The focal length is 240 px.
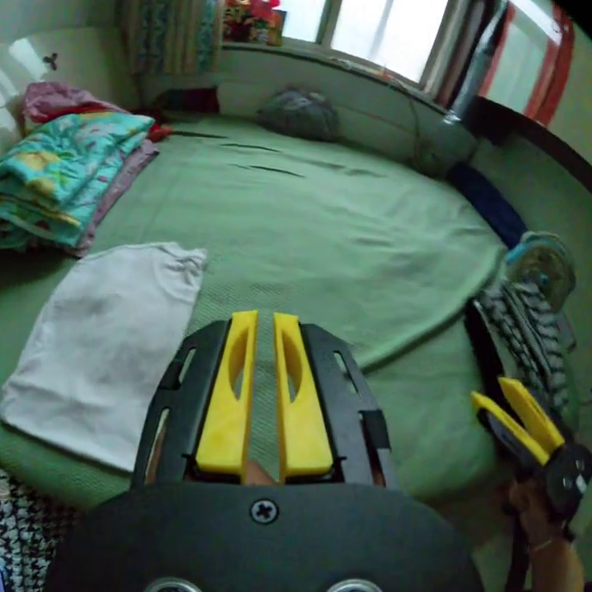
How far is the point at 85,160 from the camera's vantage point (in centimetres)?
42.7

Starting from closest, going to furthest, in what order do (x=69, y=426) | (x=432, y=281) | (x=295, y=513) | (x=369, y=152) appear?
(x=295, y=513)
(x=69, y=426)
(x=432, y=281)
(x=369, y=152)

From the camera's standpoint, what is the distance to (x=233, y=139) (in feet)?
3.426

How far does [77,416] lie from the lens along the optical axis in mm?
252

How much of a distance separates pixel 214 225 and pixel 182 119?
1.140 meters

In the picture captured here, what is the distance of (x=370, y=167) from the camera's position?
1225 mm

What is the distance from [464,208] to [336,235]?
1211mm

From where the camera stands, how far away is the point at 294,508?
4.2cm

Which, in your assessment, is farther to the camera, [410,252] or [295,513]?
[410,252]

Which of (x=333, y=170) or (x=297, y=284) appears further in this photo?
(x=333, y=170)

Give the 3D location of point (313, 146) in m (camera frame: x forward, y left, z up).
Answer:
(1.217, -0.110, 0.831)

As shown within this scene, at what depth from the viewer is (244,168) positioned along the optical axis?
0.842 meters

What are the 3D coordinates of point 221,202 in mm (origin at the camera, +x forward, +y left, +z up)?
(666, 213, 281)

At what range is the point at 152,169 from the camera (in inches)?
29.04

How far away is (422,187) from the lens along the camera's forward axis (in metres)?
1.285

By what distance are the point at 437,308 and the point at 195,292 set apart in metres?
0.609

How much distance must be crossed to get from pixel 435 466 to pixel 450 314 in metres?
0.397

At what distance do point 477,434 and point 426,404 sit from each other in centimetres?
17.4

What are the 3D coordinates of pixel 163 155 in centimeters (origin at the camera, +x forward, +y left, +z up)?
(82.0, 52.3, 59.9)

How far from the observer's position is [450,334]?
0.557 metres

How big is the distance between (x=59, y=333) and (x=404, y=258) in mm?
886

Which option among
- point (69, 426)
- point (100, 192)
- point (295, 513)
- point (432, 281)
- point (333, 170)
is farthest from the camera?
point (333, 170)

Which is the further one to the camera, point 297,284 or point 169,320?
point 297,284
